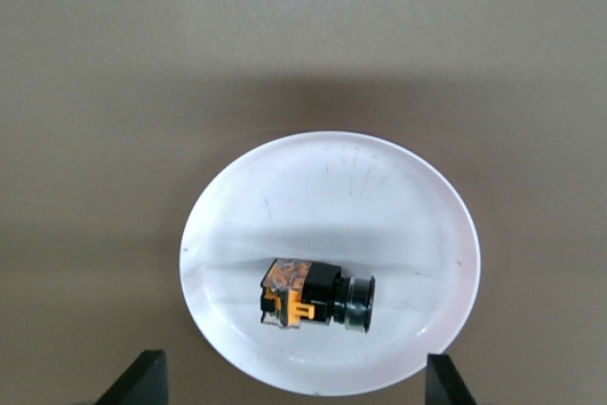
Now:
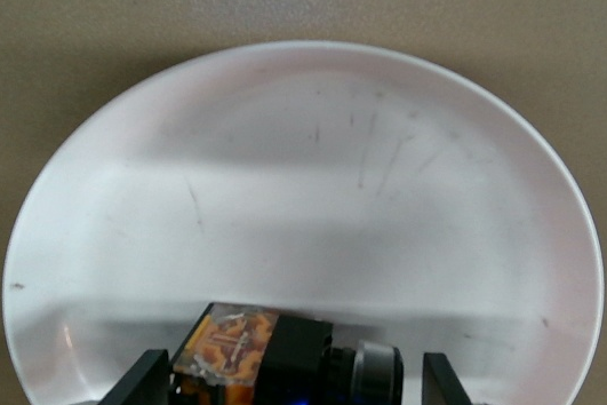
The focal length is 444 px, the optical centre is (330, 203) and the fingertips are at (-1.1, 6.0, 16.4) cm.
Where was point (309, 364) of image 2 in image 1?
[328, 282]
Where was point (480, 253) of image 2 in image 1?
[418, 225]
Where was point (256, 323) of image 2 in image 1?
[300, 267]
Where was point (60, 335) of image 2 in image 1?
[201, 275]
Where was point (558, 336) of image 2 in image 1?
[464, 270]
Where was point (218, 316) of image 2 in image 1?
[280, 264]
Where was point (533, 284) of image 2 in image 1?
[448, 242]
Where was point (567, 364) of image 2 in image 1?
[469, 284]
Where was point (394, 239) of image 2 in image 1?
[371, 220]
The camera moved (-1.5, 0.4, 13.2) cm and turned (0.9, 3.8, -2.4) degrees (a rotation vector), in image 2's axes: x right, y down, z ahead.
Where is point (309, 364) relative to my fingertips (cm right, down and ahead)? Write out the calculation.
In image 1: (328, 282)
Lens distortion: small
With the camera's turn undone = (328, 282) rotated by (-0.9, -3.8, 2.4) degrees = (295, 289)
Disparity in y = 289 - 364 = -75 px
Pixels from centre = 289 - 203 = 86 px
Depth = (focal length * move down - pixels from centre * move ahead) / disparity = (444 * 0.4 - 86 * 13.2) / (-75) = (177.6 - 1135.2) / (-75) = -957.6 / (-75) = 12.8 cm
Right of the camera = (x - centre x) * depth / focal length = (309 - 330) * 12.8 / 444 = -0.6 cm
Down from the camera = (y - centre y) * depth / focal length = (364 - 203) * 12.8 / 444 = 4.6 cm
From the fingertips = (right, down, depth) - fingertips = (-0.6, 4.6, 12.8) - (-1.1, 6.0, 16.4) = (0.5, -1.4, -3.6) cm
Is that point where the fingertips would close? maybe
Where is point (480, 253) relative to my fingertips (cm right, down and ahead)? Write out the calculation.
In image 1: (418, 225)
Lens distortion: small
With the camera's turn undone = (418, 225) rotated by (-0.9, -3.8, 2.4) degrees = (387, 235)
Disparity in x = 387 - 480 = -93 px
Pixels from centre = 387 - 330 = 57 px
Depth = (focal length * move right - pixels from centre * move ahead) / disparity = (444 * (-1.5) - 57 * 13.2) / (-93) = (-666 - 752.4) / (-93) = -1418.4 / (-93) = 15.3 cm
Right of the camera = (x - centre x) * depth / focal length = (480 - 330) * 15.3 / 444 = 5.2 cm
Down from the camera = (y - centre y) * depth / focal length = (253 - 203) * 15.3 / 444 = 1.7 cm
From the fingertips = (right, down, depth) - fingertips = (5.2, 1.7, 15.3) - (-1.1, 6.0, 16.4) = (6.3, -4.3, -1.1) cm
Is that point where the fingertips would close? no
